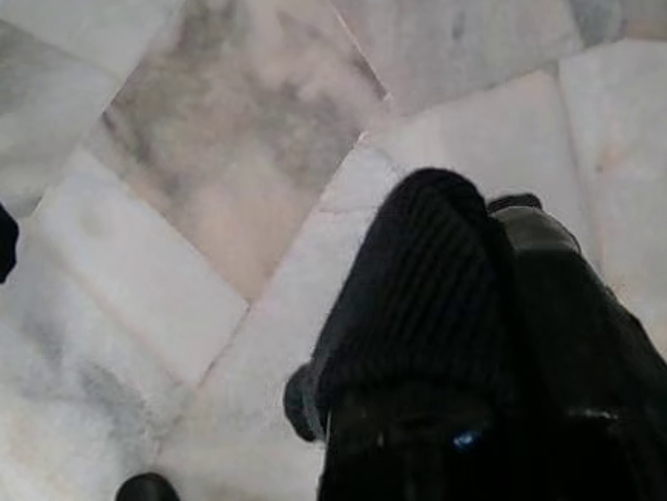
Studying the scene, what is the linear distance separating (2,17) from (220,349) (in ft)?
1.923

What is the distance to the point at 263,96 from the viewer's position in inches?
30.56

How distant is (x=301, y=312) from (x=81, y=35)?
501 mm

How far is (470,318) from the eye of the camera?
0.199ft

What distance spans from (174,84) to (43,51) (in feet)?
0.689

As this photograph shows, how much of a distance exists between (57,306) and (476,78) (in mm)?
576

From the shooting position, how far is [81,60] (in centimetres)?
84.9

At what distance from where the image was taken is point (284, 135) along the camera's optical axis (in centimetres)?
75.9

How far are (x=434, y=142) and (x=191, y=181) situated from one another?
301 mm

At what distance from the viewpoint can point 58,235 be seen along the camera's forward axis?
0.792 metres

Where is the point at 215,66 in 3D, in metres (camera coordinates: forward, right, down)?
(0.801, -0.152, -0.238)

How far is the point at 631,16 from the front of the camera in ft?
2.311

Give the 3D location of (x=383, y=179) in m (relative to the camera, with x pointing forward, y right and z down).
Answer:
(0.720, 0.059, -0.083)

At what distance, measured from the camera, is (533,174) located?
2.254 ft

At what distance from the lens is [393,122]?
73.3 centimetres

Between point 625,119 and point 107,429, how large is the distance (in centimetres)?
69.2

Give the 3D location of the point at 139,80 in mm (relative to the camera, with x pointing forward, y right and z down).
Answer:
(821, -254, -224)

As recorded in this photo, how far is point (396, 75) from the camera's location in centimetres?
74.6
